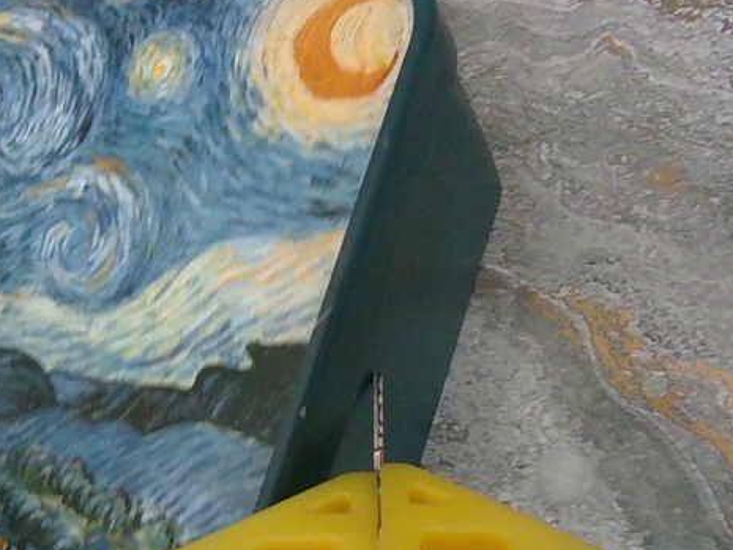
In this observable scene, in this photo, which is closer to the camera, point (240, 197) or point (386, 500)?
point (386, 500)

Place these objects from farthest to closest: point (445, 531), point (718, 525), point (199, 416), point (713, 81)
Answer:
1. point (713, 81)
2. point (718, 525)
3. point (199, 416)
4. point (445, 531)

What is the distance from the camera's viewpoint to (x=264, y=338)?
0.092 m

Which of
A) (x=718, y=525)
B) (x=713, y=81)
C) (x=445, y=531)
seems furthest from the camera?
(x=713, y=81)

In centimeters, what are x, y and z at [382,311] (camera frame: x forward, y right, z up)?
(10.4, 0.3, -0.6)

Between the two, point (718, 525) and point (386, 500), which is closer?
point (386, 500)

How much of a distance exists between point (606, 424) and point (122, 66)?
0.419ft

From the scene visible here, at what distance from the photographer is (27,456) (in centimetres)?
10.4

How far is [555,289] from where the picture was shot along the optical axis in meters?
0.150

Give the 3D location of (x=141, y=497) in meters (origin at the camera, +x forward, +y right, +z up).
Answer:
(0.093, -0.034, -0.034)

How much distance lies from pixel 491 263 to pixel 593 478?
0.183 ft

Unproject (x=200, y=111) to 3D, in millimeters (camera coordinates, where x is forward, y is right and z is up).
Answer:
(108, -29, 29)

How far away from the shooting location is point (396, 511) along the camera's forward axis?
0.252ft

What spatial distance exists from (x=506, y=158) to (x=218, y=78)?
0.276 feet

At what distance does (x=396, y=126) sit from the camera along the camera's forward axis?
3.71 inches

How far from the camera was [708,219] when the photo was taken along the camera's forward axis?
142 millimetres

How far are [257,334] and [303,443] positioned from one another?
0.017 metres

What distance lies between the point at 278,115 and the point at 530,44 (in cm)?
9.8

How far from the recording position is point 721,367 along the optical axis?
133mm

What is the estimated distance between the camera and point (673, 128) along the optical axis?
15.0cm

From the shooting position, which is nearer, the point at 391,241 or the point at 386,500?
the point at 386,500

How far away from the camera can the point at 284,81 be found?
103mm
